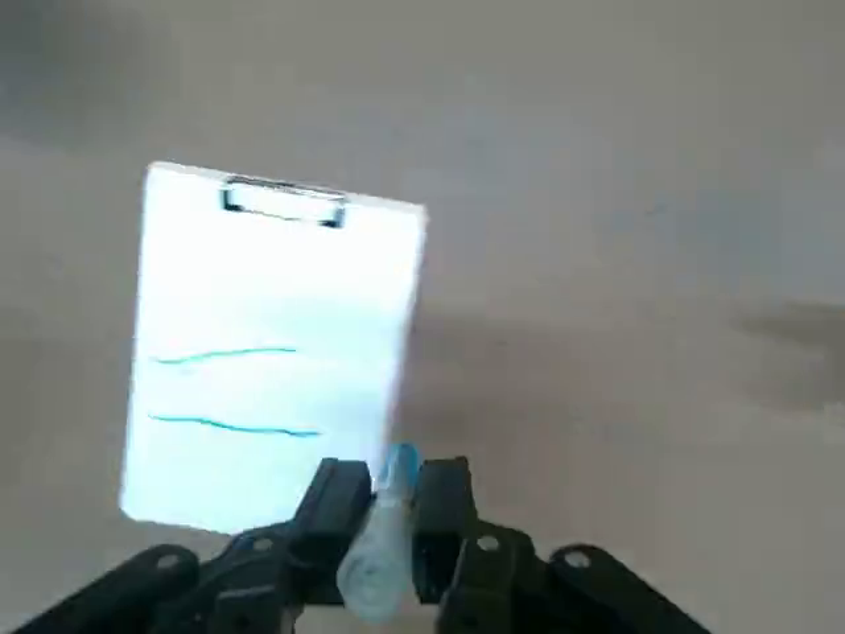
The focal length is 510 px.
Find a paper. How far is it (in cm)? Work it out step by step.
Pixel: (277, 342)
Endpoints: (135, 338), (400, 380)
Size in pixels = √((400 - 135)² + (380 - 338)²) = 268 px
True size ≈ 22.2 cm
Distance from the camera = focal length × true size / size in pixels = 510 × 22.2 / 268 = 42.2 cm
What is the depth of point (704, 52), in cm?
38.5
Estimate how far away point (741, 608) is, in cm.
46.9
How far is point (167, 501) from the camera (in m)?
0.447
